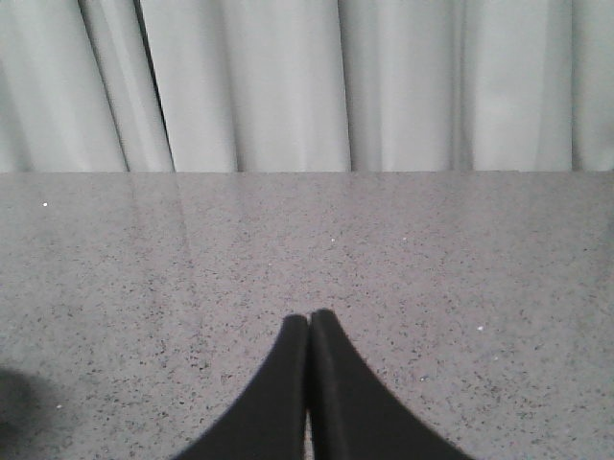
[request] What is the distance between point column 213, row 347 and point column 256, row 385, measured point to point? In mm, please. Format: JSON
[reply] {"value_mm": 281}
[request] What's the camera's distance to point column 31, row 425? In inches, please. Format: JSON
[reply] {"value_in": 11.4}
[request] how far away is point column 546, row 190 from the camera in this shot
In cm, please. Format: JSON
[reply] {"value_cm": 56.9}
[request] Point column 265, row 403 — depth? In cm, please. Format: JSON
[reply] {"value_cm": 7.5}
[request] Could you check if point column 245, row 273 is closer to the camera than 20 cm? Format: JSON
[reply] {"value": false}
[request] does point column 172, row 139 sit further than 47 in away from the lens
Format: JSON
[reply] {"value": false}
